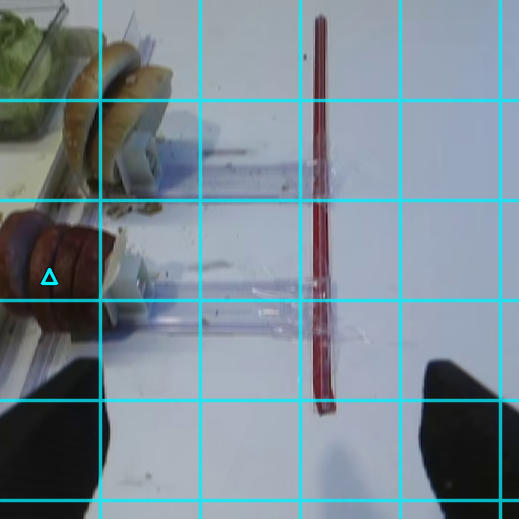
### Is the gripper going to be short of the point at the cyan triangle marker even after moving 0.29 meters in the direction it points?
no

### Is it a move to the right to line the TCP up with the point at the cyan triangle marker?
no

